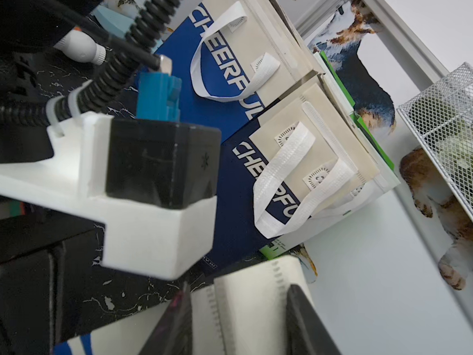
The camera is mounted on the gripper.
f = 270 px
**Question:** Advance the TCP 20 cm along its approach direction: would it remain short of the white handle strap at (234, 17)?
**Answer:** yes

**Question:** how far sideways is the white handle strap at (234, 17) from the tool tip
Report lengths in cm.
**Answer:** left by 1.3 cm

